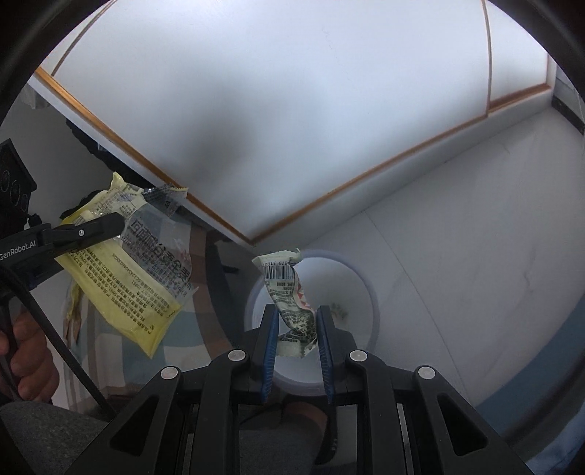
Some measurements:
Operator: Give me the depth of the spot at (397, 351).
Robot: 41.9 cm
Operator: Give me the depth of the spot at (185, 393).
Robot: 6.0 cm
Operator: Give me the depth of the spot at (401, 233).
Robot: 51.5 cm
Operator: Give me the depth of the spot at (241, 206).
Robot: 43.5 cm
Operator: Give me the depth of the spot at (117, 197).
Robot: 14.4 cm
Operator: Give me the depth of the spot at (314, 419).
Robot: 33.4 cm
